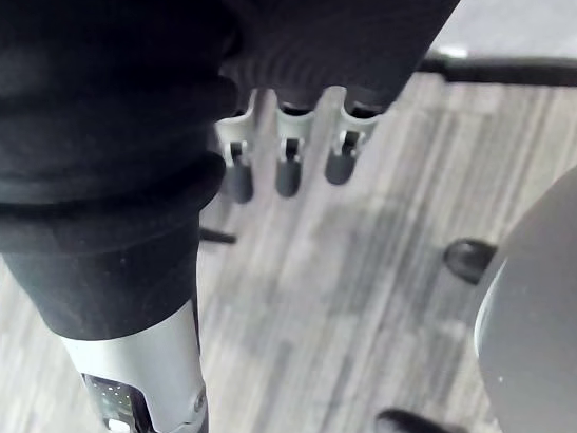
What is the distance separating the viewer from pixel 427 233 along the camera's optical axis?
1.913ft

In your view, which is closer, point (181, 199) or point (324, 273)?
point (181, 199)

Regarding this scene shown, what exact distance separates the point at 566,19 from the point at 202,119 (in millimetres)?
579

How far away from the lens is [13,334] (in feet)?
3.281

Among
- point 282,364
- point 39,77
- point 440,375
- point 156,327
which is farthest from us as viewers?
point 282,364

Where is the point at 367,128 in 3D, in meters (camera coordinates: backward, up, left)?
(-0.131, 0.035, -0.032)

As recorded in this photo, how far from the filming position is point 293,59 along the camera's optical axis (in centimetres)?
6.4

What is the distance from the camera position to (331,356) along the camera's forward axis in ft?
1.973

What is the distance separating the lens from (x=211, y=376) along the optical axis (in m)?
0.687

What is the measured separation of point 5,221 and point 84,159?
0.050ft

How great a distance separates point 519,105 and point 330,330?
51.8 centimetres

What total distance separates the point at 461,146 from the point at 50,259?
0.657 metres

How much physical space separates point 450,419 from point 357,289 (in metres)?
0.252

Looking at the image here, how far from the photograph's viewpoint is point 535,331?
0.155 metres

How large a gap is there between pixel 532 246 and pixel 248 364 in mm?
638

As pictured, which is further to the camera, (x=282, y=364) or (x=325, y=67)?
(x=282, y=364)

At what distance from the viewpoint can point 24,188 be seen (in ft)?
0.142

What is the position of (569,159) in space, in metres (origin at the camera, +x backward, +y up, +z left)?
(-0.526, 0.090, -0.449)

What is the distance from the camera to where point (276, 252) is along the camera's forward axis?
0.688 m

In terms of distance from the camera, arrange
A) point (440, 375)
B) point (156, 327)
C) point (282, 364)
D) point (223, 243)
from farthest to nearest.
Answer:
point (223, 243) → point (282, 364) → point (440, 375) → point (156, 327)

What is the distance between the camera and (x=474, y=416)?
19.90 inches

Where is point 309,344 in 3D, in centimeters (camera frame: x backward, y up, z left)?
(-62.2, -25.2, -4.1)
